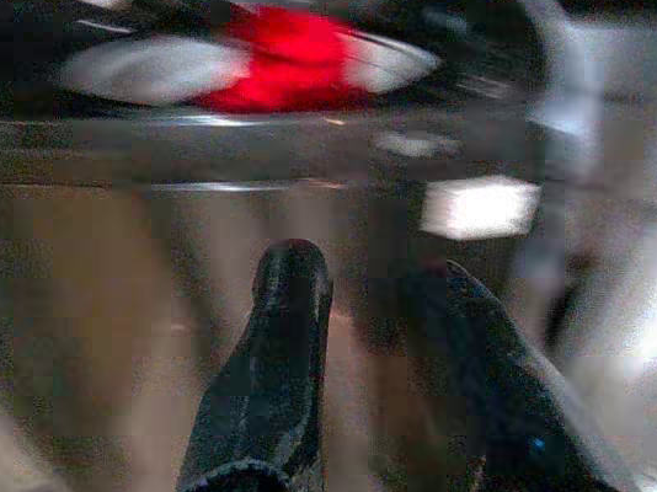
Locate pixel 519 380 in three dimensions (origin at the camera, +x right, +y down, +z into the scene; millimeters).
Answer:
(24, 17, 62)

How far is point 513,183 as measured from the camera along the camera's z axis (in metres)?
0.364

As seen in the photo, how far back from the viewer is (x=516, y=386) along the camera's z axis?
6.2 cm

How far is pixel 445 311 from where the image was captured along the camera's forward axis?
78 mm

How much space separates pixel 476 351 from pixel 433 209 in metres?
0.315

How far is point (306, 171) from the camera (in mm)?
365

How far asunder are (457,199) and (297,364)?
324mm

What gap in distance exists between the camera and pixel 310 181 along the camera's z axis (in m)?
0.370

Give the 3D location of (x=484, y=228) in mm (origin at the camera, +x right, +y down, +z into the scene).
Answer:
(120, -14, 383)

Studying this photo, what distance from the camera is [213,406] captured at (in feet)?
0.203

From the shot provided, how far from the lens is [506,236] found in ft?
1.280

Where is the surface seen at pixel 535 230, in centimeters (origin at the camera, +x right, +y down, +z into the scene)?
(16.3, -1.2, 39.3)

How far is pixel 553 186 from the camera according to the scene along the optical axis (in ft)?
1.209

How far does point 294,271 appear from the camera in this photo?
0.090 meters
